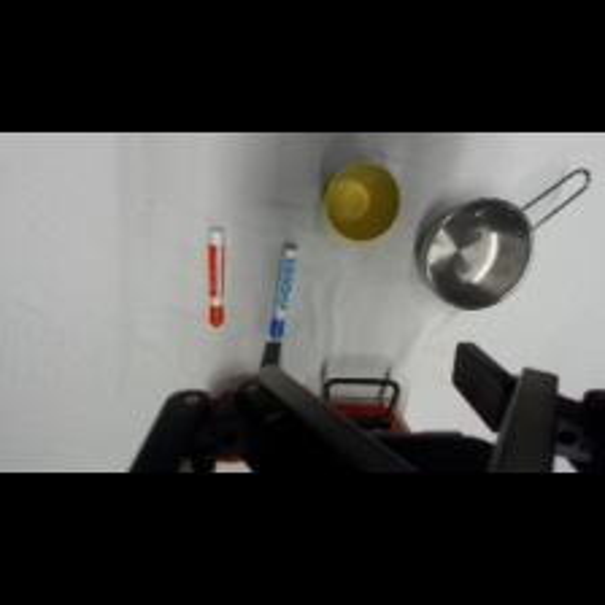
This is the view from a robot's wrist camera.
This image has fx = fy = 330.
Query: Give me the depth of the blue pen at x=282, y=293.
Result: The blue pen at x=282, y=293 appears at a camera distance of 431 millimeters.
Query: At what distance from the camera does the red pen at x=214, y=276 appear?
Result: The distance from the camera to the red pen at x=214, y=276 comes out to 424 millimeters.
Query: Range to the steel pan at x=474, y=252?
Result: Relative to the camera, the steel pan at x=474, y=252 sits at a depth of 447 millimeters.
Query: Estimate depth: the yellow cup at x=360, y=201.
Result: The yellow cup at x=360, y=201 appears at a camera distance of 414 millimeters.
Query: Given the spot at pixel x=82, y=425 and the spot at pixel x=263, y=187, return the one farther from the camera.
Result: Of the spot at pixel x=82, y=425 and the spot at pixel x=263, y=187, the one sitting further away is the spot at pixel x=82, y=425.
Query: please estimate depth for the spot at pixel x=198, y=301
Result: The z-distance from the camera to the spot at pixel x=198, y=301 is 439 millimeters.
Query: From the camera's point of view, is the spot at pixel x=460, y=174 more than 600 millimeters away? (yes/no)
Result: no
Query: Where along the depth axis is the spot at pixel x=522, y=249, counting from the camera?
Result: The photo places the spot at pixel x=522, y=249 at a depth of 414 millimeters.
